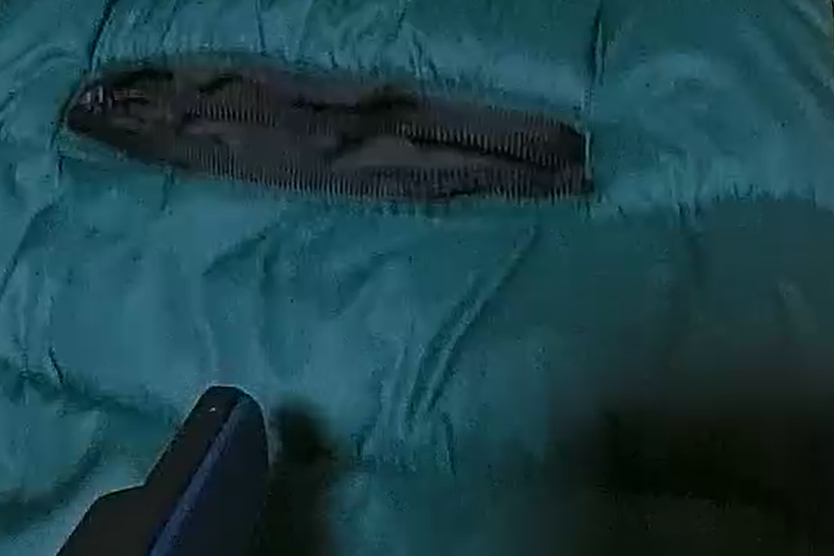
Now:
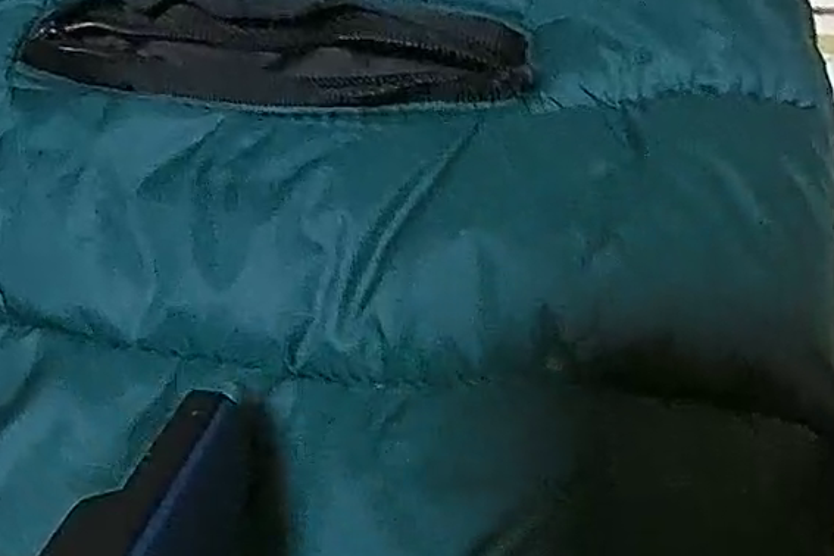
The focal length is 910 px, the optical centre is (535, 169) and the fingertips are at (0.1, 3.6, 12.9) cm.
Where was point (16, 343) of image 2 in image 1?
[74, 419]
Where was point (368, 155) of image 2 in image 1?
[434, 253]
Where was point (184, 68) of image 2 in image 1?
[241, 149]
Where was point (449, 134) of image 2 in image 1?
[514, 235]
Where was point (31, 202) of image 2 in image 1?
[86, 276]
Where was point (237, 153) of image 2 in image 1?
[302, 244]
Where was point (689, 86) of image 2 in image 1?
[745, 194]
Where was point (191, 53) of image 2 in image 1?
[246, 134]
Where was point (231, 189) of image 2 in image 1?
[297, 279]
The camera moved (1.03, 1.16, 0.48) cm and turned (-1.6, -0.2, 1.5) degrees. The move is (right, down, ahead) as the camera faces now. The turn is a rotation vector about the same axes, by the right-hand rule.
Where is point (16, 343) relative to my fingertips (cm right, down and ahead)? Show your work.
Match in image 1: (74, 419)
Lens distortion: too large to triangulate
Depth by eye ≈ 13.6 cm
Right of the camera ≈ -8.9 cm
Down from the camera ≈ 3.0 cm
Offset = (right, down, depth) − fingertips = (-8.9, 3.0, 13.6) − (0.1, 3.6, 12.9) = (-9.0, -0.6, 0.7) cm
Would closing now pinch that exact spot? no
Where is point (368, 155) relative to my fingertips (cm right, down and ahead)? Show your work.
Match in image 1: (434, 253)
Lens distortion: small
Without the rotation = (434, 253) rotated by (1.6, 0.2, -1.5) degrees = (439, 230)
Parallax in y = 230 − 155 = 75 px
Pixels from centre = 230 − 169 = 61 px
Depth = (focal length × move down − pixels from centre × move ahead) / parallax = (910 × 1.16 − 61 × 0.48) / 75 = (1055.6 − 29.28) / 75 = 1026.32 / 75 = 13.7 cm
Right of the camera = (x − centre x) × depth / focal length = (368 − 535) × 13.7 / 910 = -2.5 cm
Down from the camera = (y − centre y) × depth / focal length = (155 − 169) × 13.7 / 910 = -0.2 cm
Offset = (right, down, depth) − fingertips = (-2.5, -0.2, 13.7) − (0.1, 3.6, 12.9) = (-2.6, -3.8, 0.8) cm
Would closing now pinch that exact spot? no
